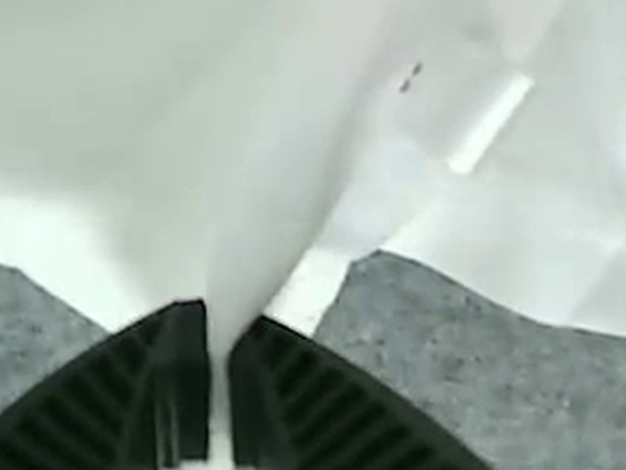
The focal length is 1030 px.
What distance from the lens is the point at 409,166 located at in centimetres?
13.9

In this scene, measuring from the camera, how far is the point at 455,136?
0.451 feet

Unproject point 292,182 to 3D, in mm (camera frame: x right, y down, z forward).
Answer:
(-3, -7, 136)

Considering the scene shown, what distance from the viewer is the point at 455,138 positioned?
0.452ft

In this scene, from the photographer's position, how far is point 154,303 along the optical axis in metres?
0.151

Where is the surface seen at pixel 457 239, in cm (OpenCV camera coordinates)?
(2.0, 0.1, 14.6)

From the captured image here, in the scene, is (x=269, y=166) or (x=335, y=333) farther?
(x=335, y=333)

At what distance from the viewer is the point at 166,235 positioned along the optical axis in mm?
147

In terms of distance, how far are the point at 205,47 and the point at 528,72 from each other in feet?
0.142

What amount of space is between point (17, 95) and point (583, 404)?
0.327 feet

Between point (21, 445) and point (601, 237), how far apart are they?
8.6 centimetres

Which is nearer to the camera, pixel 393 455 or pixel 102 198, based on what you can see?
pixel 393 455

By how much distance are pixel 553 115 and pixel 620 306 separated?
36 mm

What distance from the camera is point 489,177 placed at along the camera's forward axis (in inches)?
5.56

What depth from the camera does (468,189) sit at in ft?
0.464

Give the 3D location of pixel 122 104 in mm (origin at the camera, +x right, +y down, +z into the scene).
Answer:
(-26, -18, 142)

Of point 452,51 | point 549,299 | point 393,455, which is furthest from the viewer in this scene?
point 549,299

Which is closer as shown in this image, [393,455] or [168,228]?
[393,455]

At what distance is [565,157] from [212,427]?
0.193ft

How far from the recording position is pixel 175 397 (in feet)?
0.388

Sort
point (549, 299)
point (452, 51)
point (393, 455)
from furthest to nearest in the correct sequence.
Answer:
point (549, 299)
point (452, 51)
point (393, 455)

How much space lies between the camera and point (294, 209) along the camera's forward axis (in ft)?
0.447
